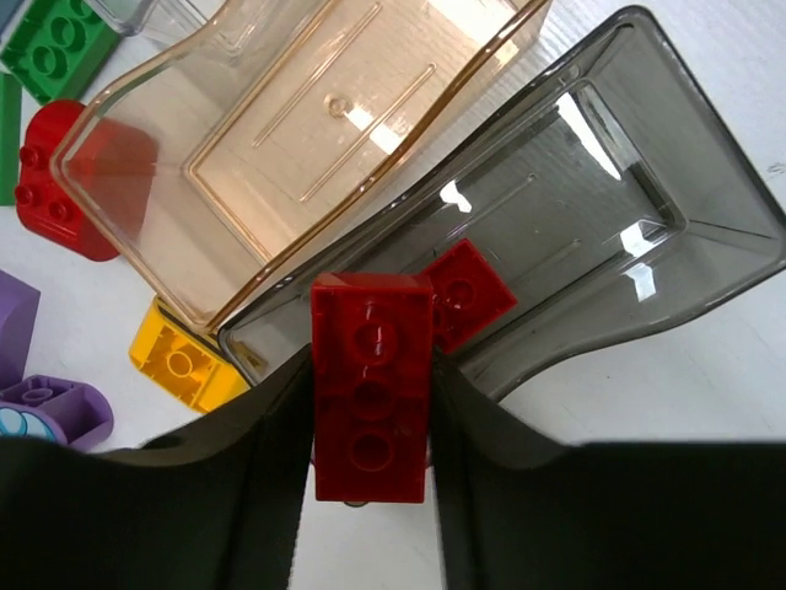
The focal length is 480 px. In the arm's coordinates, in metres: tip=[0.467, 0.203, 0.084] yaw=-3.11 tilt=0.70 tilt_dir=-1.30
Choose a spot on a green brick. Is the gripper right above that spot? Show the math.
Green brick: pixel (62, 43)
Going straight down, the gripper lands at: (373, 355)
Gap right in the image ≈ -0.153 m
Gap up in the image ≈ 0.114 m
Image right, in the arm's axes = (cos(yaw), sin(yaw)) = (cos(-3.11), sin(-3.11)) = (-1.000, -0.032)
Image up, in the arm's axes = (-sin(yaw), cos(yaw)) = (0.032, -1.000)
Move = gap right × image right + gap up × image up = -0.153 × (-1.000, -0.032) + 0.114 × (0.032, -1.000) = (0.157, -0.109) m
Goal = tip + move = (0.467, 0.203) + (0.157, -0.109) = (0.624, 0.094) m
Distance to move = √(0.157² + (-0.109)²) = 0.191 m
Lined up (within 0.02 m)? 0.191 ≥ 0.02, so no
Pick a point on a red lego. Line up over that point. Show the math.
Red lego: pixel (470, 295)
Going straight down, the gripper lands at: (373, 355)
Gap right in the image ≈ 0.027 m
Gap up in the image ≈ 0.010 m
Image right, in the arm's axes = (cos(yaw), sin(yaw)) = (cos(-3.11), sin(-3.11)) = (-1.000, -0.032)
Image up, in the arm's axes = (-sin(yaw), cos(yaw)) = (0.032, -1.000)
Move = gap right × image right + gap up × image up = 0.027 × (-1.000, -0.032) + 0.010 × (0.032, -1.000) = (-0.027, -0.011) m
Goal = tip + move = (0.467, 0.203) + (-0.027, -0.011) = (0.440, 0.192) m
Distance to move = √((-0.027)² + (-0.011)²) = 0.029 m
Lined up already (within 0.02 m)? 0.029 ≥ 0.02, so no
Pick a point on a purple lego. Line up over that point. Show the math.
Purple lego: pixel (20, 298)
Going straight down, the gripper lands at: (373, 355)
Gap right in the image ≈ -0.205 m
Gap up in the image ≈ -0.005 m, after correcting for the viewing angle (in raw pixels, the point is above the landing spot)
Image right, in the arm's axes = (cos(yaw), sin(yaw)) = (cos(-3.11), sin(-3.11)) = (-1.000, -0.032)
Image up, in the arm's axes = (-sin(yaw), cos(yaw)) = (0.032, -1.000)
Move = gap right × image right + gap up × image up = -0.205 × (-1.000, -0.032) + (-0.005) × (0.032, -1.000) = (0.205, 0.012) m
Goal = tip + move = (0.467, 0.203) + (0.205, 0.012) = (0.672, 0.215) m
Distance to move = √(0.205² + 0.012²) = 0.205 m
Lined up already (within 0.02 m)? 0.205 ≥ 0.02, so no
